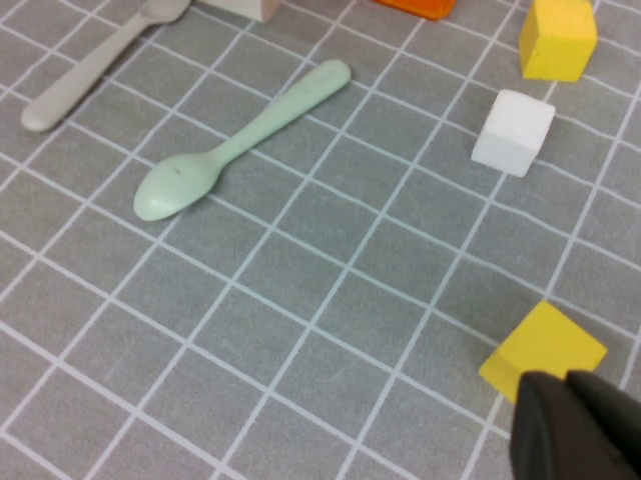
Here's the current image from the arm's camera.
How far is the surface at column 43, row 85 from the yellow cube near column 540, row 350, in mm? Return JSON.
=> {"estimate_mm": 322}
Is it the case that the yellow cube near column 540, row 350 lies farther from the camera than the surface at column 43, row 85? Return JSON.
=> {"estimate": false}
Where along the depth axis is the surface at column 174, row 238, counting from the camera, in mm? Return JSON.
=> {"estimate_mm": 327}
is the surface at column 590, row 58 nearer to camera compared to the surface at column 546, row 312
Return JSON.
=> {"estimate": false}
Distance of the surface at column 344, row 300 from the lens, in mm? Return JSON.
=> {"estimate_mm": 312}
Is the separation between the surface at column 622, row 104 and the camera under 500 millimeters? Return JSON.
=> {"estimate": true}
